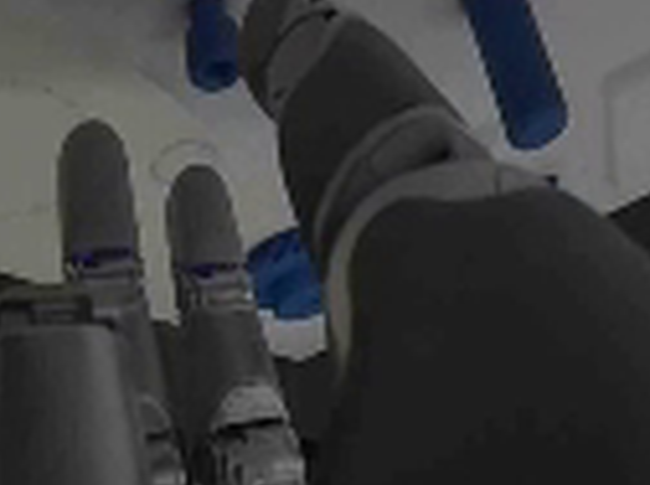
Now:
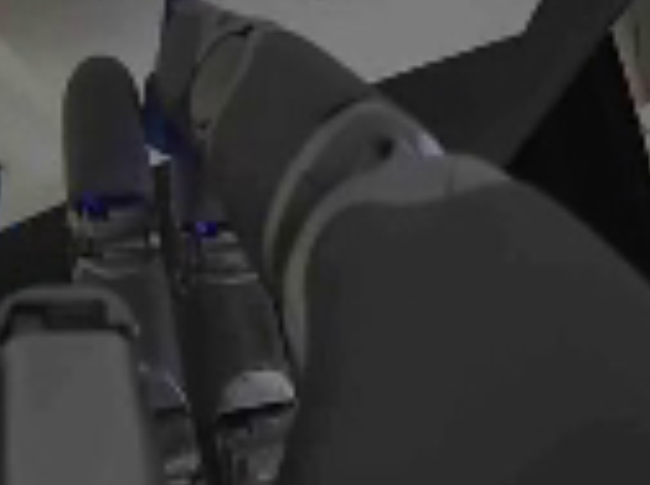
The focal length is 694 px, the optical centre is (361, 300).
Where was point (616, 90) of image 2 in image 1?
out of view
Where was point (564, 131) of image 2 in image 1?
out of view
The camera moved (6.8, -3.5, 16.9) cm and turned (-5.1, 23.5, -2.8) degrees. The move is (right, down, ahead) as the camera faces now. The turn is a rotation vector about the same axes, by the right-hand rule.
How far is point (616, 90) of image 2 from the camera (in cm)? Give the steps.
Match in image 1: out of view, so can't triangulate
Depth by eye ≈ 135.8 cm
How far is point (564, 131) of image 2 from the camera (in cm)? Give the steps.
Match in image 1: out of view, so can't triangulate
Depth by eye ≈ 135.5 cm
